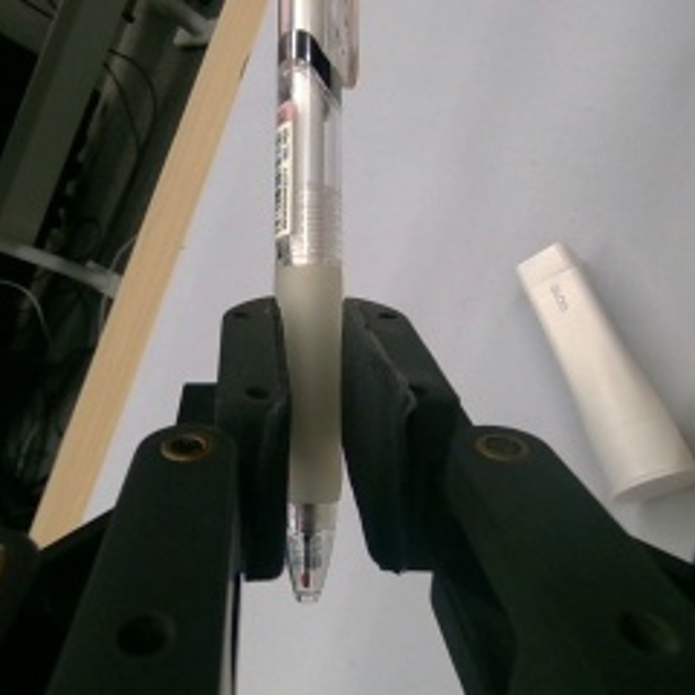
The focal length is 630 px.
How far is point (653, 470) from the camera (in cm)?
18.3
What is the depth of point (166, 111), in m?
1.83
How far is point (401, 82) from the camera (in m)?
0.32
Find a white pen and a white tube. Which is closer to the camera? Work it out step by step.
White pen: at (317, 44), depth ≈ 9.8 cm
White tube: at (638, 441), depth ≈ 18.8 cm
Comparison: 9.8 < 18.8
Closer: white pen
